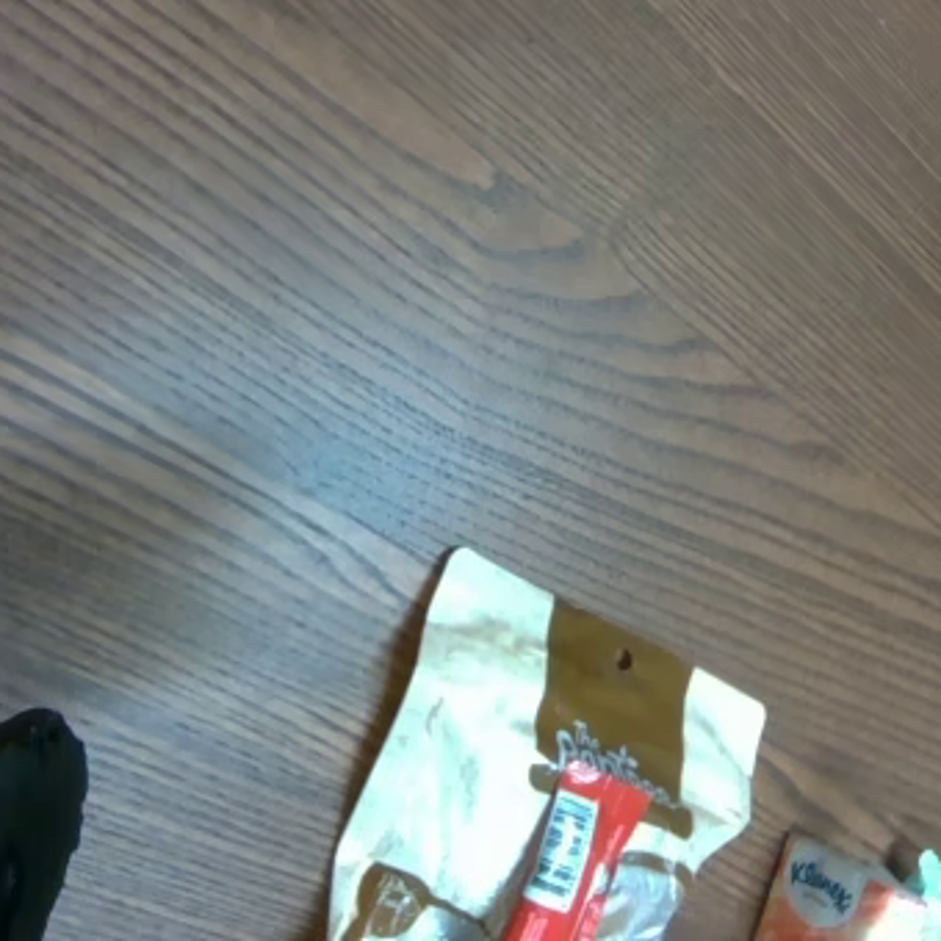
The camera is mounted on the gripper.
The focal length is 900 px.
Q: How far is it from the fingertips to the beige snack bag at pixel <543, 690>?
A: ~0.195 m
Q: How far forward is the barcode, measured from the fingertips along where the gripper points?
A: ~0.116 m
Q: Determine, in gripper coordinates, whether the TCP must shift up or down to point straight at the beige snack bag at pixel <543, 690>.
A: down
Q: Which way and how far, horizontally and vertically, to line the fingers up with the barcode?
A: 0.006 m right, 0.160 m down
